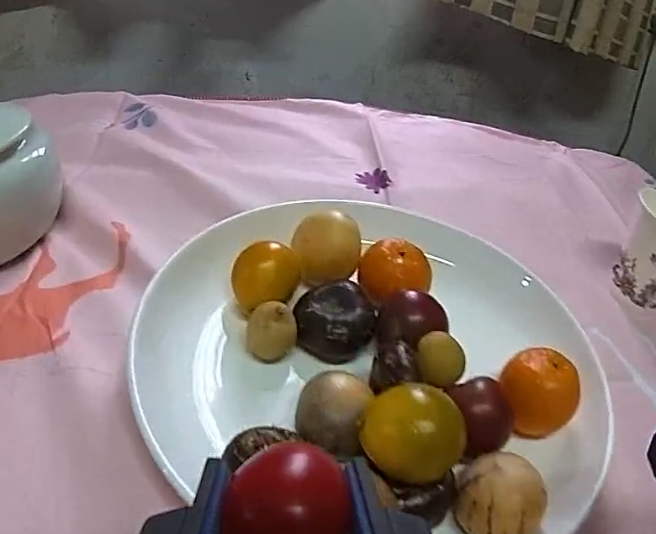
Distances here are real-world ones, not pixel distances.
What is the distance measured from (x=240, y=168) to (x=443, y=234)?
0.549ft

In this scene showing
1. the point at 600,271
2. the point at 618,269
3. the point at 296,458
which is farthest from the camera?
the point at 600,271

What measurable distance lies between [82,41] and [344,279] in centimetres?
82.1

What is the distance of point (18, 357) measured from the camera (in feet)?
0.783

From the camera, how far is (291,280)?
0.280 m

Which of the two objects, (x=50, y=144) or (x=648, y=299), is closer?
(x=50, y=144)

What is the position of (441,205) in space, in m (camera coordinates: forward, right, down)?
(0.415, 0.092, -0.051)

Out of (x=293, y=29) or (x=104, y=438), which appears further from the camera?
(x=293, y=29)

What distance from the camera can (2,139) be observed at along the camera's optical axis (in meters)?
0.268

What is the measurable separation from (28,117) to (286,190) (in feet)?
0.644

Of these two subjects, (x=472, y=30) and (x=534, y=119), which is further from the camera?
(x=534, y=119)

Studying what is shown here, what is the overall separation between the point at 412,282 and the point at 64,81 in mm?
864

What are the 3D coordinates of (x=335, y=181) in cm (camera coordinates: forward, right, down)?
(41.6, 0.6, -6.9)

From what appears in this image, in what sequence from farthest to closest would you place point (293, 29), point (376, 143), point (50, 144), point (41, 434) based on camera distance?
point (293, 29), point (376, 143), point (50, 144), point (41, 434)

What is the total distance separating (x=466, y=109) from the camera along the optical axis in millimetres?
1027

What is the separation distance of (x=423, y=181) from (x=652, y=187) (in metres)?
0.347

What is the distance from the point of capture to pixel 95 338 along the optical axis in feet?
0.844

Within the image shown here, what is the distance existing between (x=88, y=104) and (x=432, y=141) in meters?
0.345

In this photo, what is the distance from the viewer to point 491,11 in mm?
803

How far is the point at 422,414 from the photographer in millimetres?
187

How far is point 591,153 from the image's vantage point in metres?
0.585

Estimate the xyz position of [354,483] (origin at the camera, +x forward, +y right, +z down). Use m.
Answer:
(0.105, 0.006, 0.047)

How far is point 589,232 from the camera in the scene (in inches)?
17.39
